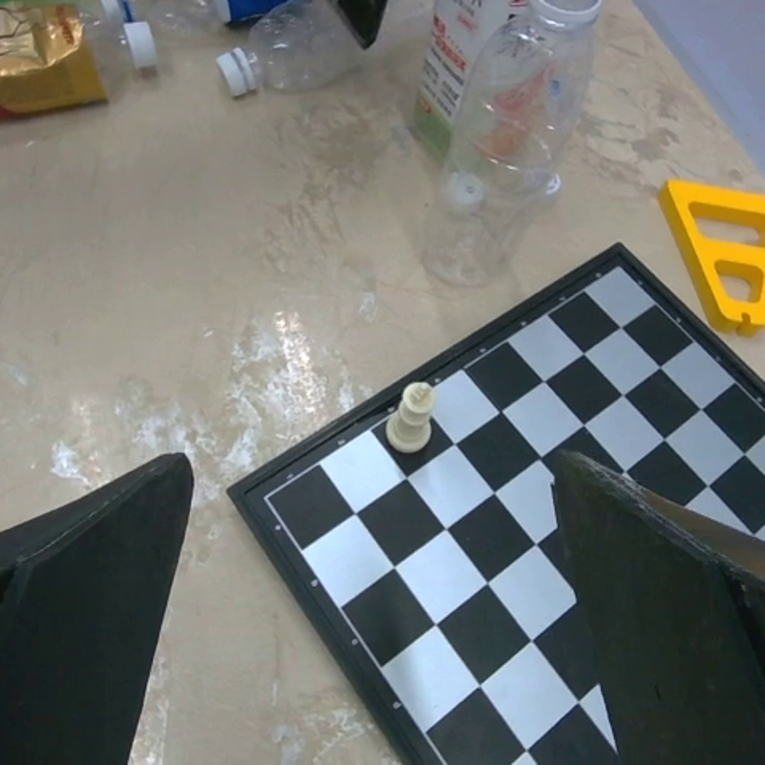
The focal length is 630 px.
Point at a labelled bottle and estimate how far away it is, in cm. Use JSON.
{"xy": [525, 94], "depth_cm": 30.3}
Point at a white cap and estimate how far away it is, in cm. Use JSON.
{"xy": [233, 64], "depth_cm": 47.9}
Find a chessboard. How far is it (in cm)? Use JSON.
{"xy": [421, 558], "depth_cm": 33.5}
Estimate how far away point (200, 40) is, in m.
0.524
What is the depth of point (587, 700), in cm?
31.1
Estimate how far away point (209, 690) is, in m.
0.318
